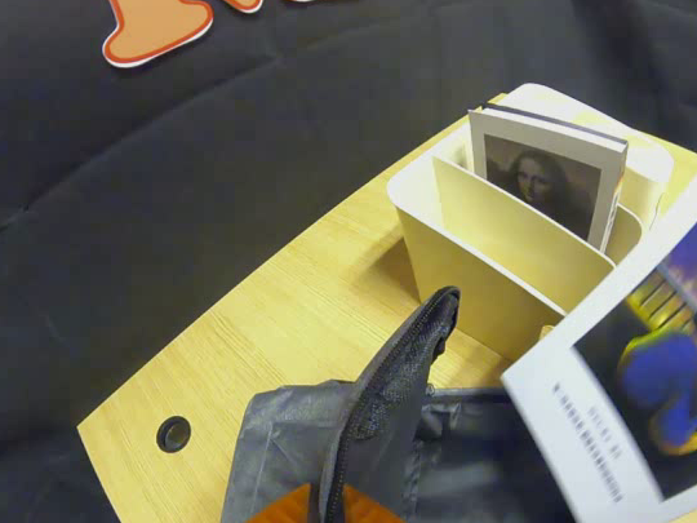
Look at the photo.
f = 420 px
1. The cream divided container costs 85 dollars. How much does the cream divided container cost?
The cream divided container costs 85 dollars.
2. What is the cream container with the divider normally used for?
Storing and organising small items
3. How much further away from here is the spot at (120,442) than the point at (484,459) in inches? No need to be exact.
approx. 5 inches
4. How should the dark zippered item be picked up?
Grip it gently by the fabric and avoid snagging or pulling hard on the zip.
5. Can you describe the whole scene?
A light wooden table stands against a black backdrop, with a cream divided container holding something that shows the Mona Lisa. A dark zippered fabric item lies open in front, and a white-edged card or booklet with a barcode and a colourful picture is at the right. Part of an orange cut-out shape with a white edge shows at the top.
